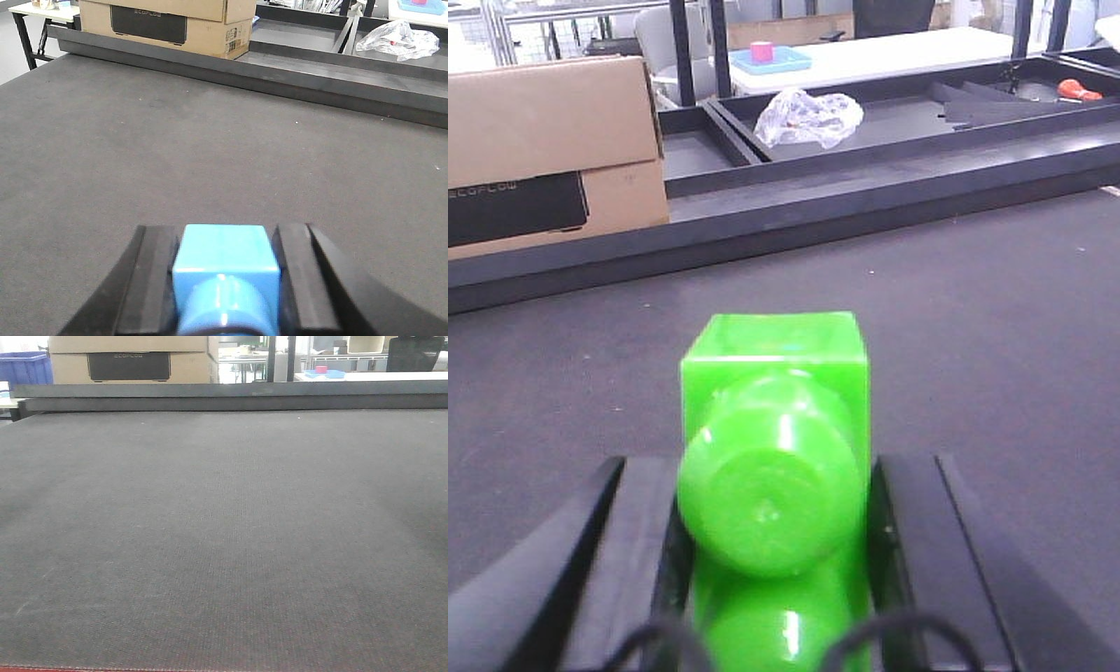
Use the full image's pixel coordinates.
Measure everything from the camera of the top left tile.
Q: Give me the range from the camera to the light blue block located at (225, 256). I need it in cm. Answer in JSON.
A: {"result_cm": 9.8}
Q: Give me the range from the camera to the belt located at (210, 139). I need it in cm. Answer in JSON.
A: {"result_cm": 77.7}
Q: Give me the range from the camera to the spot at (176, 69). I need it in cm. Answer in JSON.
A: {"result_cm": 103.3}
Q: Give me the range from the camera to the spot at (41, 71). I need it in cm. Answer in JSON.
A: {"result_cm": 102.2}
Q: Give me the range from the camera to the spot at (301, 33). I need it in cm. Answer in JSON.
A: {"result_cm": 175.2}
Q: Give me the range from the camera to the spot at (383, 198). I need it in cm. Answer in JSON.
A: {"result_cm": 64.3}
